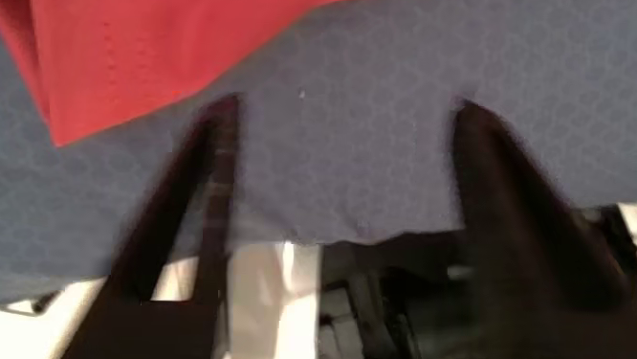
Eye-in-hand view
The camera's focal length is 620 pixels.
As seen in the photo, which lies farther from the camera: the surface at [285, 115] or the surface at [284, 259]? Answer in a sentence.
Measured from the camera, the farther of the surface at [285, 115] and the surface at [284, 259] is the surface at [284, 259].
Need the farther of the surface at [588, 128] and the surface at [439, 36] from the camera. Answer in a sentence.
Measured from the camera, the farther of the surface at [588, 128] and the surface at [439, 36] is the surface at [588, 128].
Check whether the surface at [407, 100] lies at a greater depth than the surface at [435, 247]. Yes or no?
No.
How far off is the surface at [407, 100] from the surface at [308, 56] in cm? Roughly is fine. Answer in a sentence.
The real-world distance between the surface at [308, 56] and the surface at [407, 100] is approximately 3 cm.
